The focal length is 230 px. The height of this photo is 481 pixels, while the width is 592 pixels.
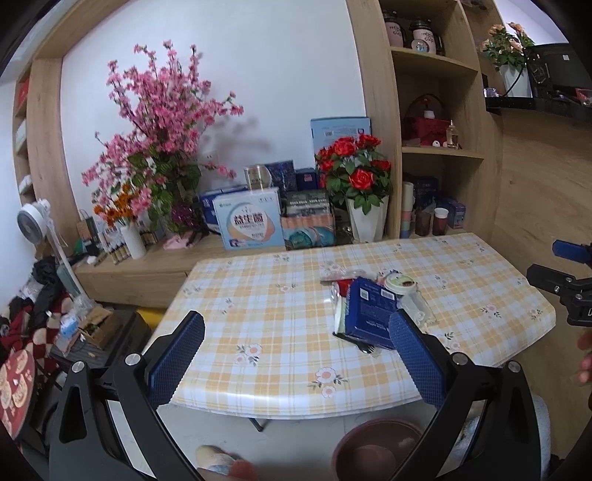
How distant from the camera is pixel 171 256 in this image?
101.8 cm

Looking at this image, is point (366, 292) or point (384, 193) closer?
point (366, 292)

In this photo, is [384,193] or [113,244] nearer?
[384,193]

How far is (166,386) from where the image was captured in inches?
2.60

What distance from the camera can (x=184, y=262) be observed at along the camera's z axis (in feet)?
3.13

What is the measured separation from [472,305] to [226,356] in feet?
2.10

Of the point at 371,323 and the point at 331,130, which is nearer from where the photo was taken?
the point at 371,323

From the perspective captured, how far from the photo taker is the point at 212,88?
0.90m

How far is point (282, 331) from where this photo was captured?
514 millimetres

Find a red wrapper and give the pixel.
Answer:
(342, 286)

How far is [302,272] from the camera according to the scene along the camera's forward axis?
2.370ft

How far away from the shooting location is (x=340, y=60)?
0.81 meters

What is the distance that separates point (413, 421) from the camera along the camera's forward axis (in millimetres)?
581

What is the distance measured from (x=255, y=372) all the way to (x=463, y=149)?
43.04 inches

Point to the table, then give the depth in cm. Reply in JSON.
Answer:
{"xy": [259, 318], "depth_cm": 55.9}

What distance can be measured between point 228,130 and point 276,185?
1.355 ft

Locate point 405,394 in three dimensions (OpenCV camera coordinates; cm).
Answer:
(21.0, 28.2, 32.6)

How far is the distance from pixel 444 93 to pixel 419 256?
839 mm

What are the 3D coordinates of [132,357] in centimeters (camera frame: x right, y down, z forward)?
(-6.3, 4.3, 6.4)
